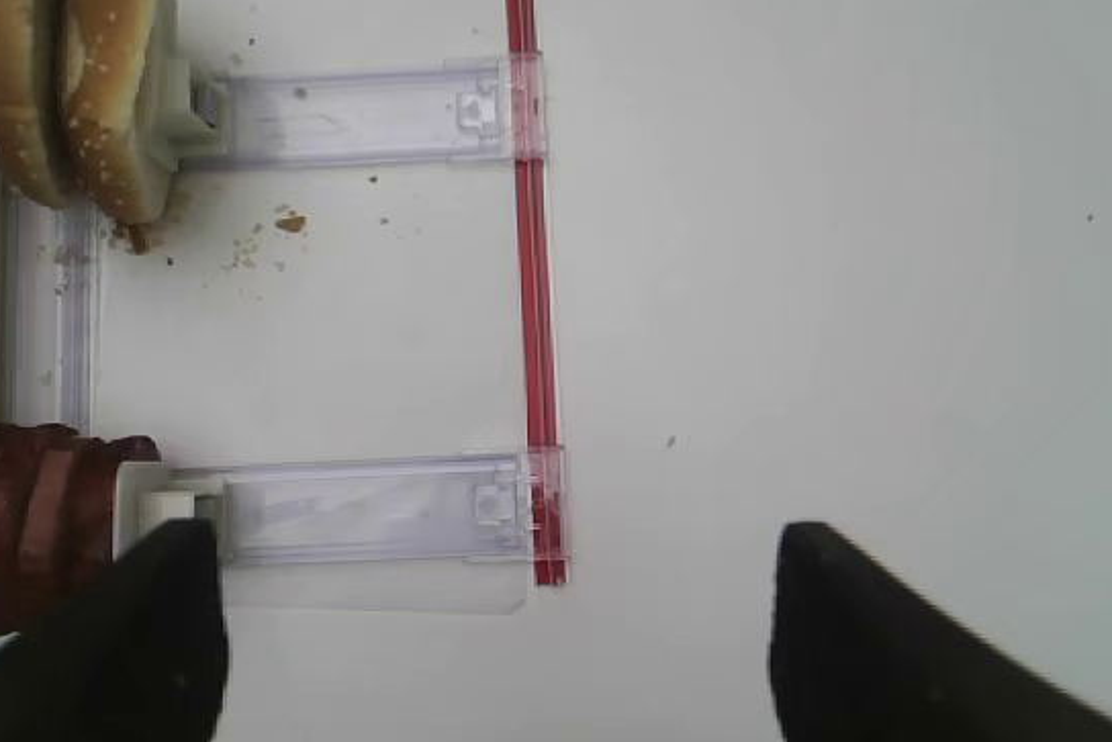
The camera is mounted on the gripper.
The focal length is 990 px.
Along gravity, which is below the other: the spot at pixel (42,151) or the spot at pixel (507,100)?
The spot at pixel (507,100)
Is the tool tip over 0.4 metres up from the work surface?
No
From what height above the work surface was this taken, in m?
0.35 metres
